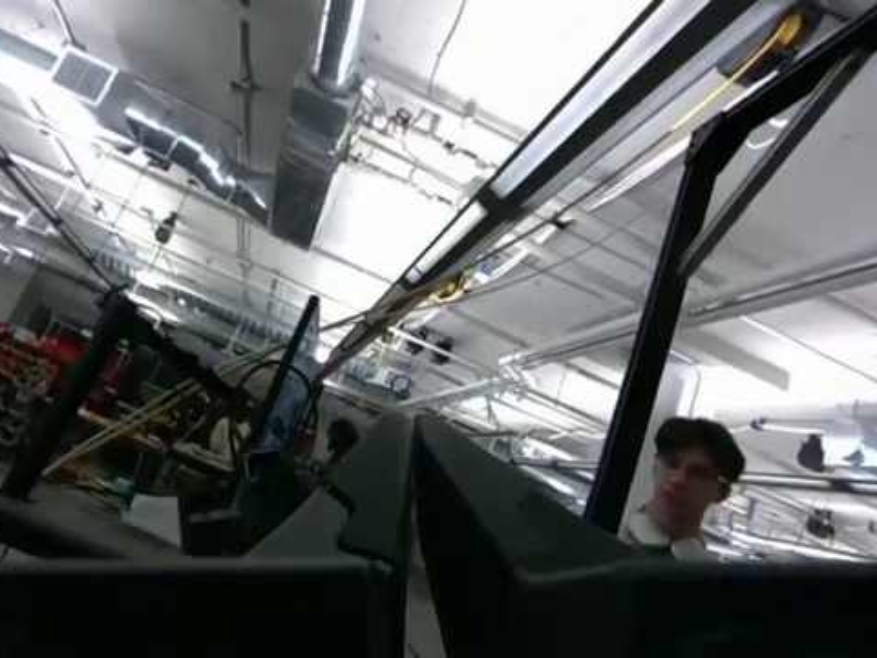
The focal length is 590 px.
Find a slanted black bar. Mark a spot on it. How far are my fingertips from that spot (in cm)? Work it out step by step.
Where the fingertips would meet: at (412, 438), depth ≈ 11.0 cm
Slanted black bar: at (119, 317), depth ≈ 107.9 cm
Forward = object depth - fingertip depth = 107.9 - 11.0 = 96.9 cm
Right of the fingertips ≈ -44.5 cm
Down from the fingertips ≈ -5.1 cm
Straight-line distance = √(forward² + right² + down²) = √(96.9² + (-44.5)² + (-5.1)²) = 106.8 cm
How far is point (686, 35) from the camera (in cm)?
125.5
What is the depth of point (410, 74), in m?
2.790
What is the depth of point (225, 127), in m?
3.942
